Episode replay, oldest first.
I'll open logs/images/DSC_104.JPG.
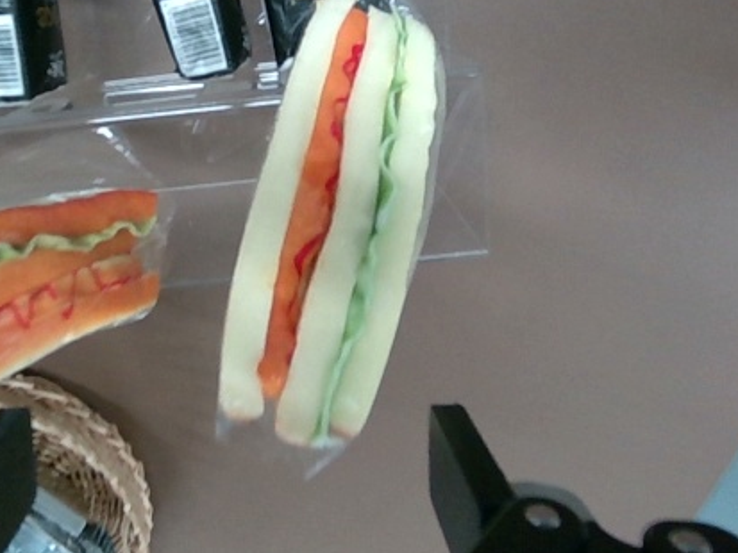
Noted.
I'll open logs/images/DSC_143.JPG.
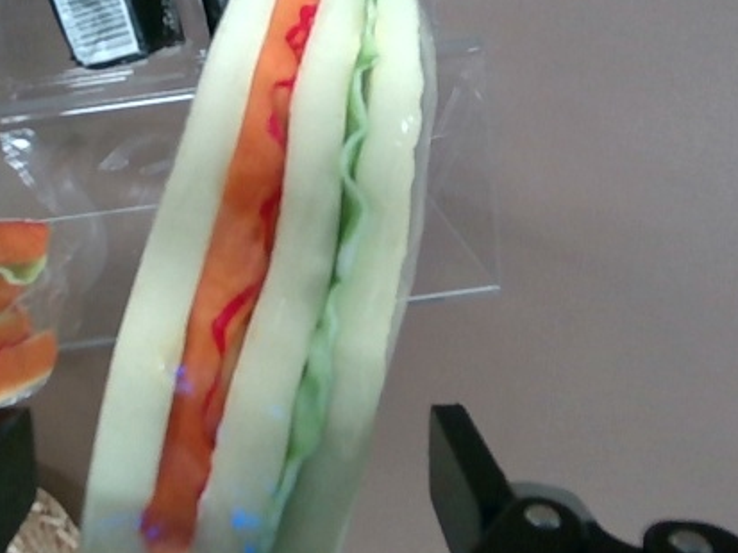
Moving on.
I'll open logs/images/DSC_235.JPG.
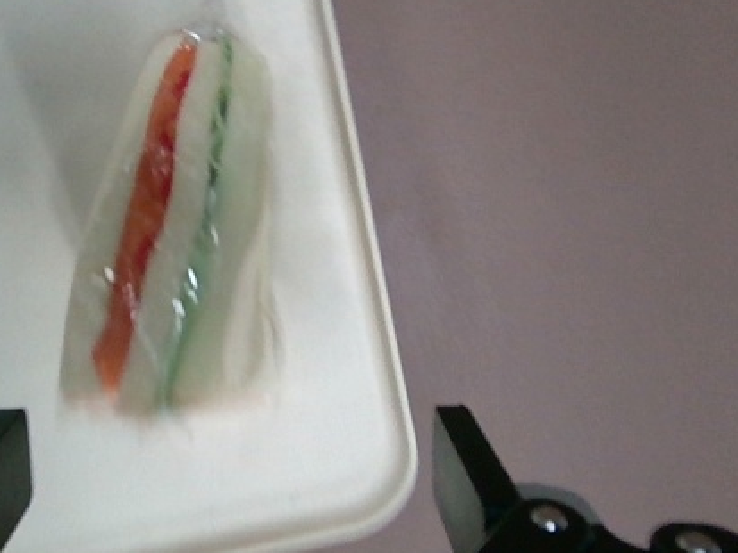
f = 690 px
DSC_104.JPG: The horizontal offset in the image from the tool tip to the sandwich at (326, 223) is 2.3 centimeters to the right.
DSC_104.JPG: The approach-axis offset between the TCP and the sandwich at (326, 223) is 6.2 centimeters.
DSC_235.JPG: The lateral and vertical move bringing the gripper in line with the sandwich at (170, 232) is 2.9 centimeters to the left and 2.3 centimeters up.
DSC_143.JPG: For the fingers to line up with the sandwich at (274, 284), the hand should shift 0.8 centimeters to the right.
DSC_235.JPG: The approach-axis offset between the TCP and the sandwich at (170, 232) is 8.6 centimeters.
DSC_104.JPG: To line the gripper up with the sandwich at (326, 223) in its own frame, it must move 3.1 centimeters up.
